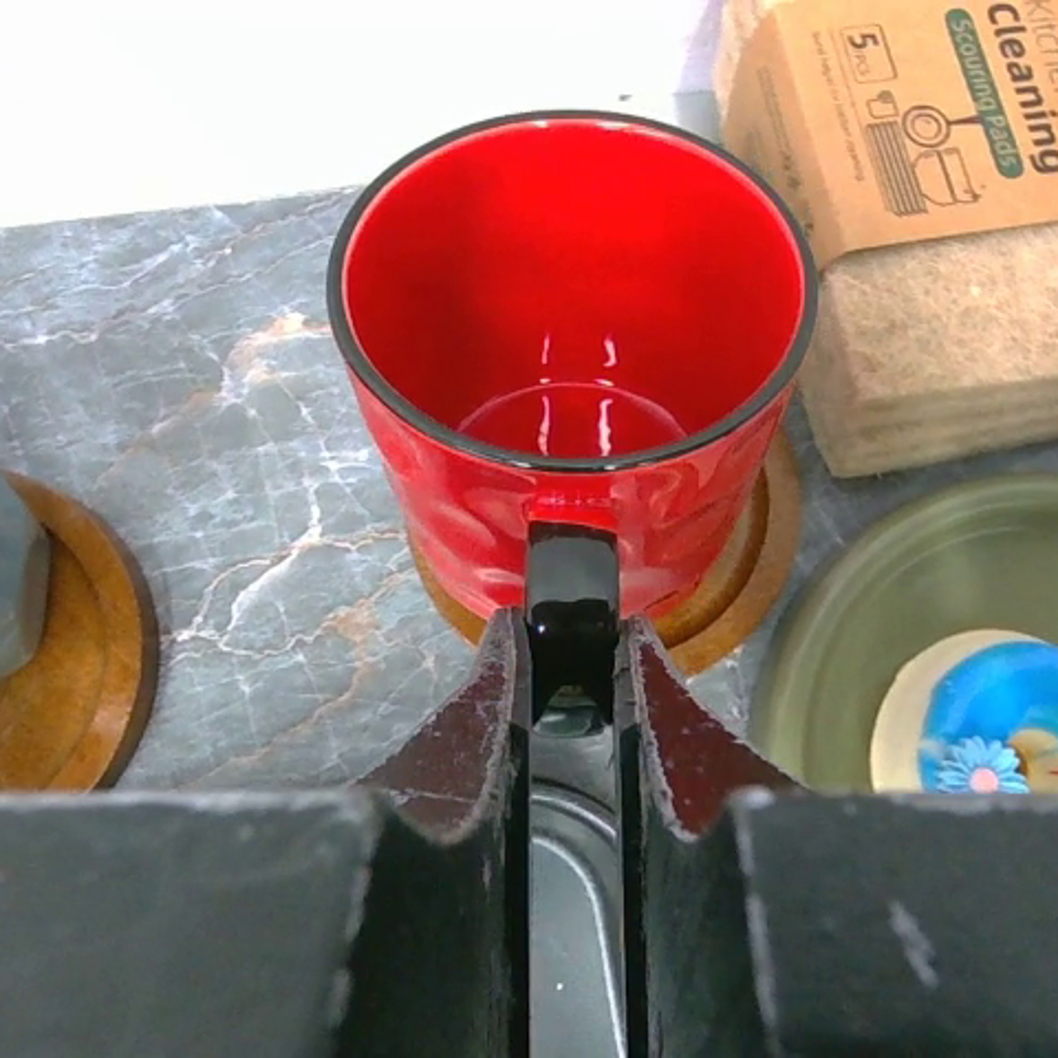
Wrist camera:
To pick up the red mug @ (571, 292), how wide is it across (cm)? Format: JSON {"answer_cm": 7.4}
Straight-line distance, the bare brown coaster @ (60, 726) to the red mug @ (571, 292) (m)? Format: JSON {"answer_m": 0.170}
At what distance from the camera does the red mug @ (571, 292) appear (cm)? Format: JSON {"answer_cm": 19.6}
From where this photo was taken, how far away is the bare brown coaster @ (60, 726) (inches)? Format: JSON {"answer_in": 8.6}
